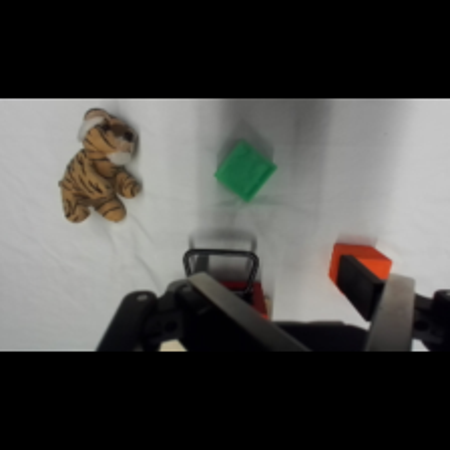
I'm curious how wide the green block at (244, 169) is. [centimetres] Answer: 6
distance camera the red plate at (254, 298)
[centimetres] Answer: 34
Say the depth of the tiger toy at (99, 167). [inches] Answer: 12
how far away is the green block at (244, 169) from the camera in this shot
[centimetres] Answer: 31
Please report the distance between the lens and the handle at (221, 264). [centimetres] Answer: 38
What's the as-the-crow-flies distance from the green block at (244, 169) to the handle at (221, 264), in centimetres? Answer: 15
